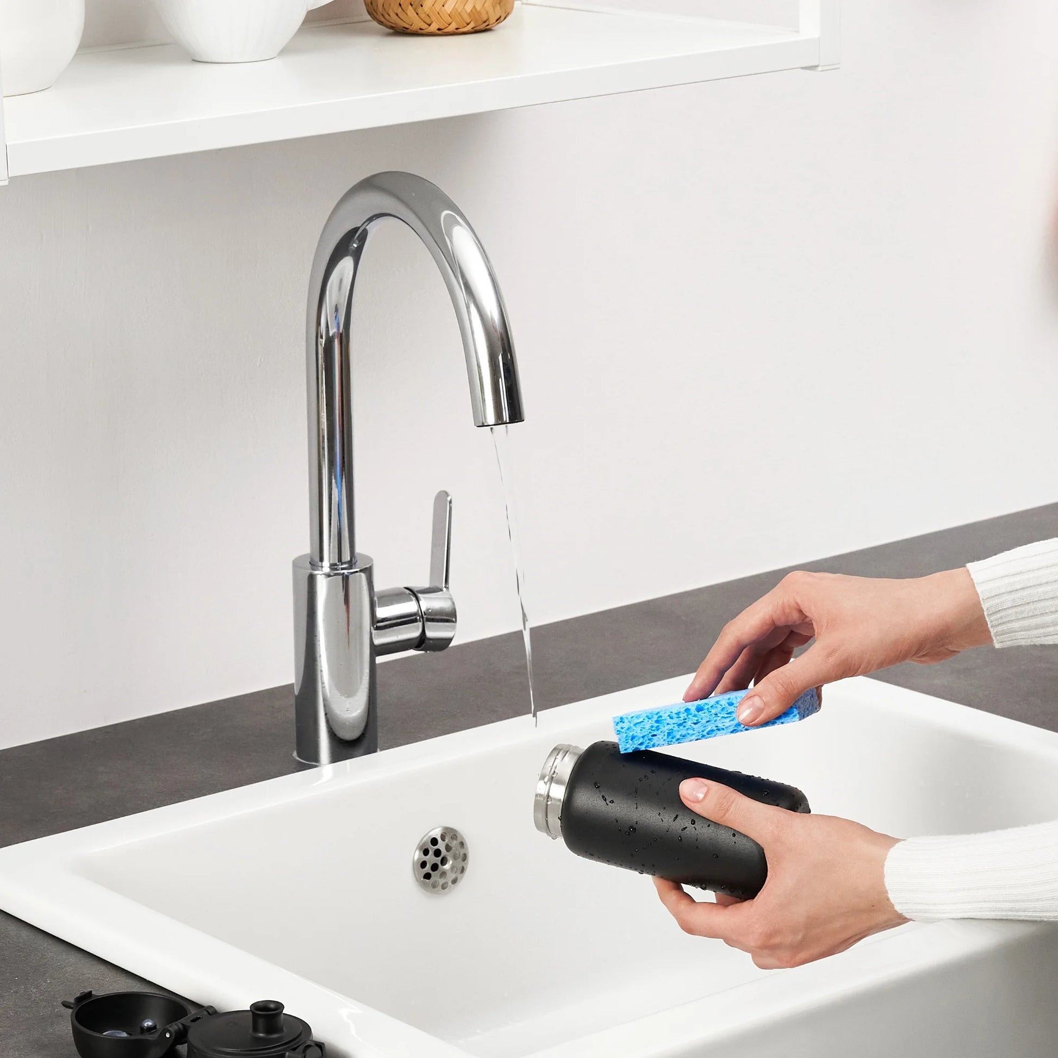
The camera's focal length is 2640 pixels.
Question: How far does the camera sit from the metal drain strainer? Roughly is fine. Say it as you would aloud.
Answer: six feet

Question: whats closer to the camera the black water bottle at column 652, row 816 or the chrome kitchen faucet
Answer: the black water bottle

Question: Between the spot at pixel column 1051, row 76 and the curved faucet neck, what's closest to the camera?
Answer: the curved faucet neck

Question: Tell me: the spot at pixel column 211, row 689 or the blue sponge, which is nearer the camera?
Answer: the blue sponge

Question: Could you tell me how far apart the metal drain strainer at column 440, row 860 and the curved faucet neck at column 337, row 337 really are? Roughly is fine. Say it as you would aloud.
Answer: one foot

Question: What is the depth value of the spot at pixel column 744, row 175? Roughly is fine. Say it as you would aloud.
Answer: seven feet

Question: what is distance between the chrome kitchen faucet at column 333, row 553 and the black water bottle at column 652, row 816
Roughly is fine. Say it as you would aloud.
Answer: one foot

